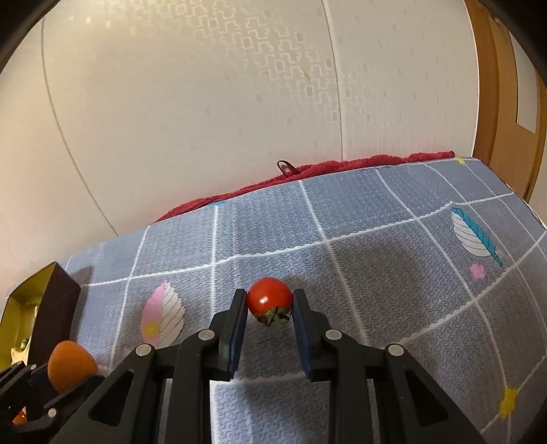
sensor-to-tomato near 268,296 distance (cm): 11
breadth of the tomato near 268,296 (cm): 3
